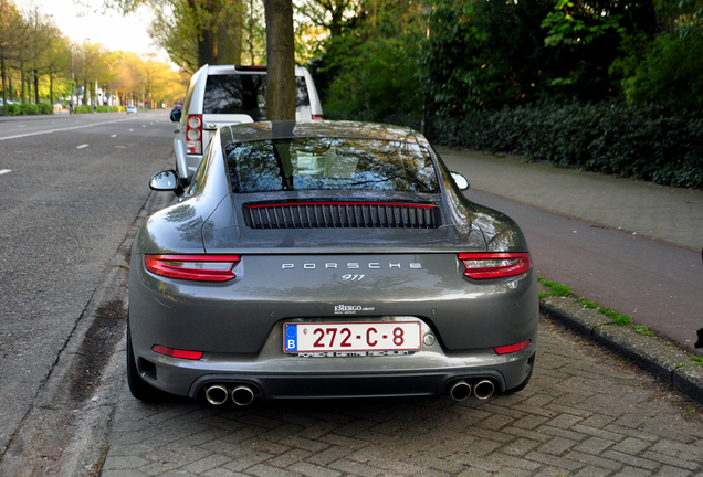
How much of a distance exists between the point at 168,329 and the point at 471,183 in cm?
1199

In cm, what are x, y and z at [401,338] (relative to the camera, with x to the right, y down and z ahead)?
(21, 41, 295)

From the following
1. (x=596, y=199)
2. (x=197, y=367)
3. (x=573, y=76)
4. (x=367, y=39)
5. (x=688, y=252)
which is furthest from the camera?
(x=367, y=39)

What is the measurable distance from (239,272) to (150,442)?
914mm

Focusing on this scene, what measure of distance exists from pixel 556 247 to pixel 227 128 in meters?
4.68

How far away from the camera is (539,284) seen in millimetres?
6004

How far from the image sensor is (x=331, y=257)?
2955 mm

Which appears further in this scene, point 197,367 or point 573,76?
point 573,76

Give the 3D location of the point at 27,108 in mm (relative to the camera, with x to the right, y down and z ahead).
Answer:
(-28674, -11479, 63188)

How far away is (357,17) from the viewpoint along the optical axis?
32906 mm

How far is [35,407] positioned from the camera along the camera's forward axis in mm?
3504

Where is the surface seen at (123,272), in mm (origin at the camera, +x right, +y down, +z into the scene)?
(-2059, 304, 6449)

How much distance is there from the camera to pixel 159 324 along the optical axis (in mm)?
3008

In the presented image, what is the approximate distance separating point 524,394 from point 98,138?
24.7 meters

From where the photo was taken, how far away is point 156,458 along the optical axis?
3.00 meters

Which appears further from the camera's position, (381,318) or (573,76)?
(573,76)

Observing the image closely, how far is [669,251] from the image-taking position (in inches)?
300

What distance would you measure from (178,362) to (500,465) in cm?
141

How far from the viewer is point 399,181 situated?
3.67 metres

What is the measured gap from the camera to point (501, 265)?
10.2 ft

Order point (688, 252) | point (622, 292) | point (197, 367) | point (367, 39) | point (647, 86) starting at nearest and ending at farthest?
point (197, 367) → point (622, 292) → point (688, 252) → point (647, 86) → point (367, 39)

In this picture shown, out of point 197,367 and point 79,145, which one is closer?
point 197,367

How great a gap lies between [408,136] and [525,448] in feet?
6.41
